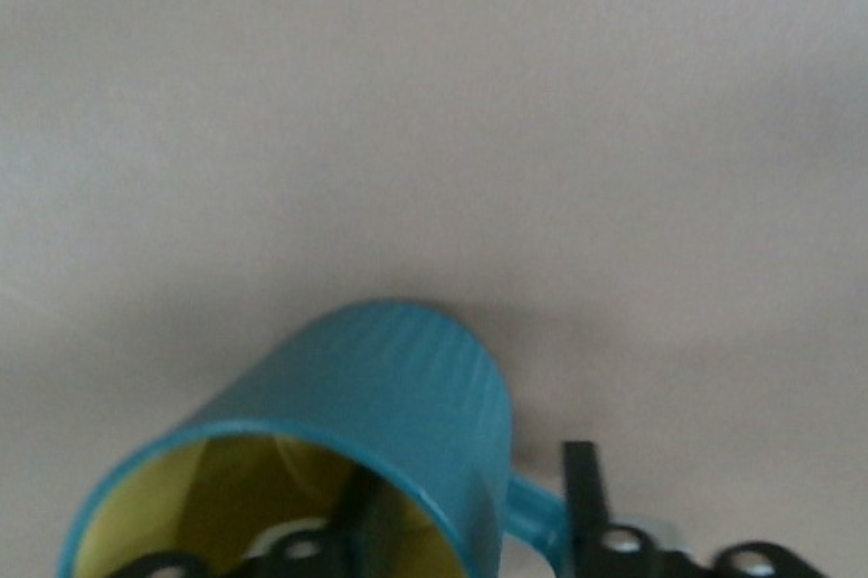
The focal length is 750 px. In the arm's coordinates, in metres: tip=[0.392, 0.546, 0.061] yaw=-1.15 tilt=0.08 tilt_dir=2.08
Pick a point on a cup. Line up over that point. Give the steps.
Cup: pixel (399, 390)
Spot straight below the gripper: (479, 480)
Gap right in the picture ≈ -0.015 m
Gap up in the picture ≈ 0.022 m
Picture right, in the arm's axes = (cos(yaw), sin(yaw)) = (cos(-1.15), sin(-1.15)) = (0.408, -0.913)
Picture up, in the arm's axes = (-sin(yaw), cos(yaw)) = (0.913, 0.408)
Move = gap right × picture right + gap up × picture up = -0.015 × (0.408, -0.913) + 0.022 × (0.913, 0.408) = (0.014, 0.023) m
Goal = tip + move = (0.392, 0.546) + (0.014, 0.023) = (0.406, 0.569) m
Length of the move = √(0.014² + 0.023²) = 0.027 m
Already lined up (within 0.02 m)? 0.027 ≥ 0.02, so no
